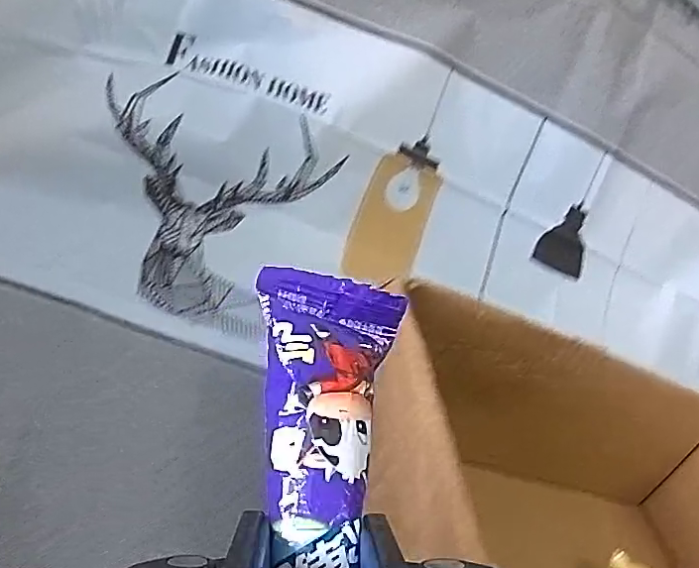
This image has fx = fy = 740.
How far off is pixel <398, 204> from whoever took this picture?
0.592 m.

the depth at pixel <446, 388>?
0.398 m.

Is the camera more than 0.1 m away from the purple snack packet at pixel <324, 425>? Yes or no?
Yes.

Is pixel <149, 318> farther from the camera than pixel <660, 103>, or is it the other way around?
Pixel <660, 103>.

Quick one: how much further out is pixel <235, 76> than pixel <55, 551>?
0.242 m.

Tell me how far into the scene pixel <187, 195> sits, measured from the camera.
0.528 m.

